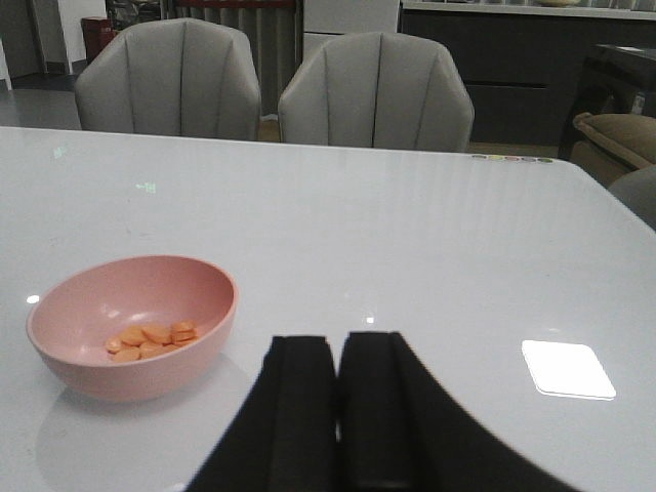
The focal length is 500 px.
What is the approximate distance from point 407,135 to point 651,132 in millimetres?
644

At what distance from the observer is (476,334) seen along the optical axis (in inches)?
16.83

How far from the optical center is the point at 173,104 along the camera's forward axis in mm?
1395

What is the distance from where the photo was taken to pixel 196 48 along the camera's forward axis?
1.36m

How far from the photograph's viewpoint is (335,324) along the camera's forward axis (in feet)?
1.42

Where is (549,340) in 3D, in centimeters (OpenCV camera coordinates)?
(18.8, 8.9, 42.4)

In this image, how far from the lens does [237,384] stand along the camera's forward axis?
1.191 feet

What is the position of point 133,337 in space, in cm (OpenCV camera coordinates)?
(-14.5, 7.9, 38.6)

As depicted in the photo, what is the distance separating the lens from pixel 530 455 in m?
0.32

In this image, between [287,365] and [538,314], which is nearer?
[287,365]

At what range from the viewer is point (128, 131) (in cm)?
137.8

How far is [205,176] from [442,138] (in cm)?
68.9

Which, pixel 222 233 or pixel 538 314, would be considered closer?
pixel 538 314

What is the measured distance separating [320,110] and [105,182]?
0.70 meters

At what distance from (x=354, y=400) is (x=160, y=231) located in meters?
0.53

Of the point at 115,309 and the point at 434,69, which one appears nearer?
the point at 115,309

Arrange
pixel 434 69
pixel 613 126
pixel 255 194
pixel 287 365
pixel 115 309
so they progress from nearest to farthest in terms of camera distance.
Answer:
pixel 287 365
pixel 115 309
pixel 255 194
pixel 434 69
pixel 613 126

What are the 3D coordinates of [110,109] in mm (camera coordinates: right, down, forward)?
(-562, -327, 1330)

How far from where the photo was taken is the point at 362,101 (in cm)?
131.9

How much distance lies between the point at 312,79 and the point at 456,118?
14.51 inches

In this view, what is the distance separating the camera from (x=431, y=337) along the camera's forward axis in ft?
1.38

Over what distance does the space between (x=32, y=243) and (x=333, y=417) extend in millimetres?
552

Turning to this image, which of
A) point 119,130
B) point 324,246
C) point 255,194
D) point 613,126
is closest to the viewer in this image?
point 324,246
